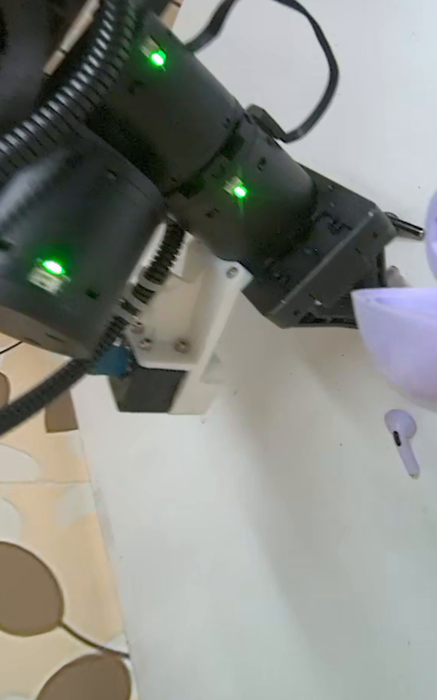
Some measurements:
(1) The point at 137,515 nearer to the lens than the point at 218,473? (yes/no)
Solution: no
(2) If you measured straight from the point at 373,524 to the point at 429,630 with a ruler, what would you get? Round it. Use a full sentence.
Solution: A straight line from the point at 373,524 to the point at 429,630 would be 5 cm long.
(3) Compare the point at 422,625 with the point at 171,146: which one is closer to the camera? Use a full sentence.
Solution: Of the point at 422,625 and the point at 171,146, the shallower in depth is the point at 171,146.
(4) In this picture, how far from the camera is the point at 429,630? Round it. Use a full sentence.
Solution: The camera is separated from the point at 429,630 by 29 cm.
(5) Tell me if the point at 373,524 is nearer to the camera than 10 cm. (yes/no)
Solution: no
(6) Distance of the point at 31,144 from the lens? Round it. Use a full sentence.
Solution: From the viewpoint of this photo, the point at 31,144 is 14 cm away.
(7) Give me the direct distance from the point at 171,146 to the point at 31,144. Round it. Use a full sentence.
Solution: The distance separating the point at 171,146 and the point at 31,144 is roughly 5 cm.
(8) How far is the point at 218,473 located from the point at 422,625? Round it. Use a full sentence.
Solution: The 3D distance between the point at 218,473 and the point at 422,625 comes to 19 cm.
